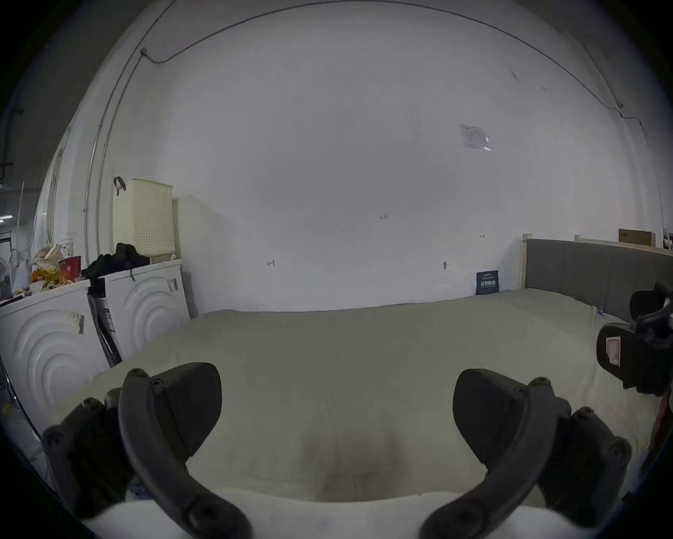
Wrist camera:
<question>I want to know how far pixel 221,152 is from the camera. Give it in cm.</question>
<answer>106.6cm</answer>
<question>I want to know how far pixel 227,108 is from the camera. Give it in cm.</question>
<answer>101.6cm</answer>
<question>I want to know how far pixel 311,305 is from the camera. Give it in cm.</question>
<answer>114.9cm</answer>
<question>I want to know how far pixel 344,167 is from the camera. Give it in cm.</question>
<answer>103.3cm</answer>
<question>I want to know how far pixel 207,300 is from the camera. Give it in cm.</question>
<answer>120.6cm</answer>
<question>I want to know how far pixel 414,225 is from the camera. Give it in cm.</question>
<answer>104.9cm</answer>
